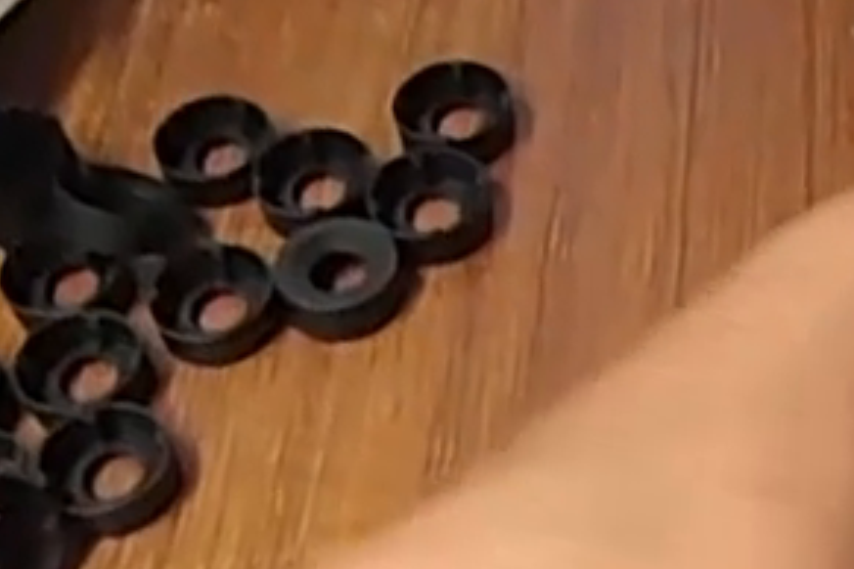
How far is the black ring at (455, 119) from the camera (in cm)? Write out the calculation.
Endpoints: (391, 112), (517, 112)
Physical span: about 3.3 cm
Apparent span = 517 - 391 = 126 px
Focal length: about 1690 px
Depth = focal length * physical span / apparent span = 1690 * 3.3 / 126 = 44.3 cm
